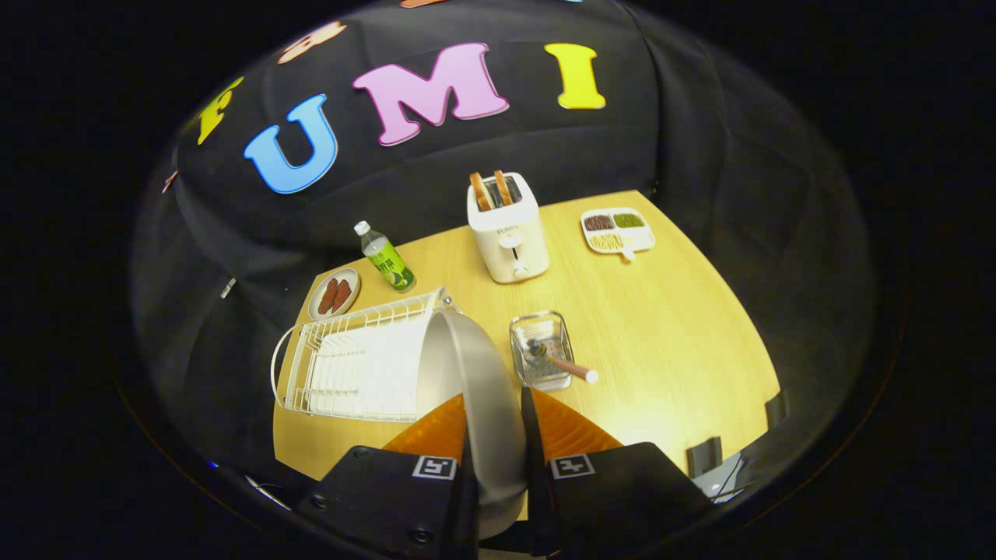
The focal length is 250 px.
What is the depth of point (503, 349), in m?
0.41
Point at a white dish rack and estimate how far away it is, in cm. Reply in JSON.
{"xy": [354, 360], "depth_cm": 44.5}
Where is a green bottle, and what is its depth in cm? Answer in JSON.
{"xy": [378, 250], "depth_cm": 45.4}
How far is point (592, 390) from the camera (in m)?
0.32
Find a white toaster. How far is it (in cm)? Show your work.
Location: (506, 226)
Edges: (475, 237), (540, 218)
Span in the image = √((540 - 475)² + (237 - 218)²) = 68 px
Real span ≈ 11.1 cm
Depth = focal length × real span / span in the image = 250 × 11.1 / 68 = 40.8 cm
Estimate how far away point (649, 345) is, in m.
0.34
